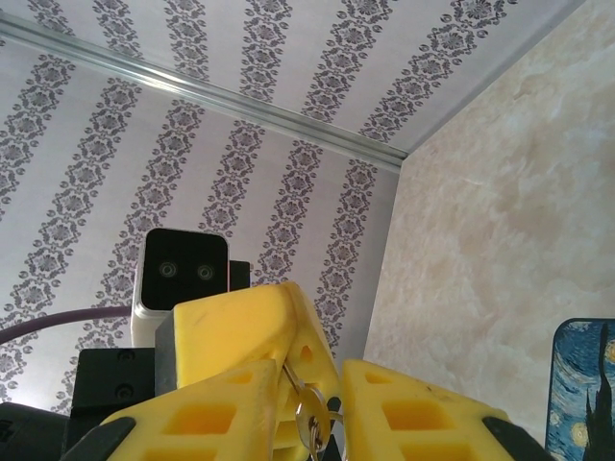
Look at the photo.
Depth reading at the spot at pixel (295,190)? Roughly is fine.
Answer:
81 centimetres
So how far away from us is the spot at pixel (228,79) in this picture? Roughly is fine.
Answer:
76 centimetres
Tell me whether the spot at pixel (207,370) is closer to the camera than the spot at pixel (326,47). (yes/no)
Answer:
Yes
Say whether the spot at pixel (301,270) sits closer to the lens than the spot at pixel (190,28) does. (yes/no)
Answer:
No
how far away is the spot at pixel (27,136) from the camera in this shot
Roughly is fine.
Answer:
72 centimetres
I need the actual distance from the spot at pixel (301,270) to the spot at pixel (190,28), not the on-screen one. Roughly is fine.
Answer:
49 centimetres
